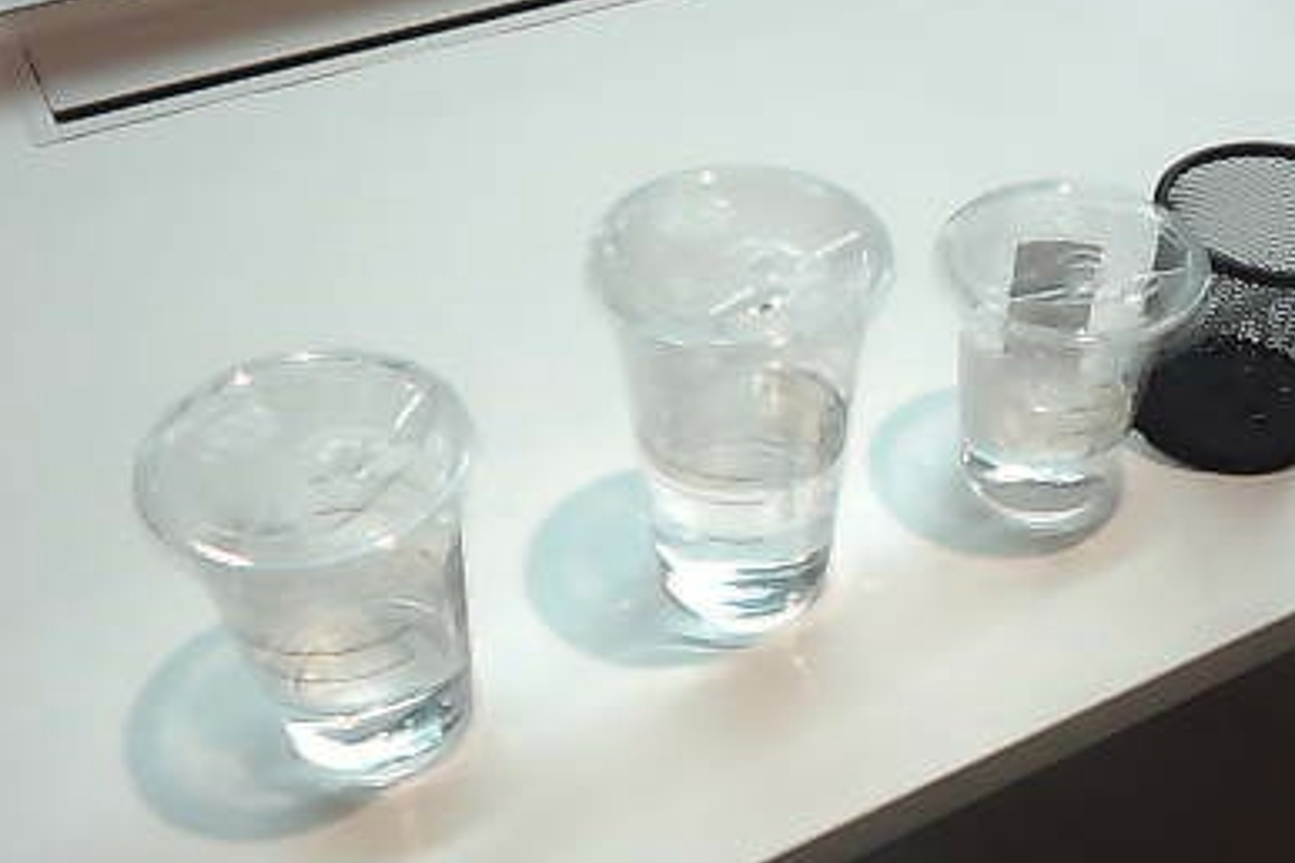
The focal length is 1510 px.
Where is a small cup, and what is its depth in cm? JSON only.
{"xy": [302, 480], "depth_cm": 43.7}
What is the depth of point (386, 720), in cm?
48.8
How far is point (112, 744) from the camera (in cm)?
52.4
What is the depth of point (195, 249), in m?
0.72
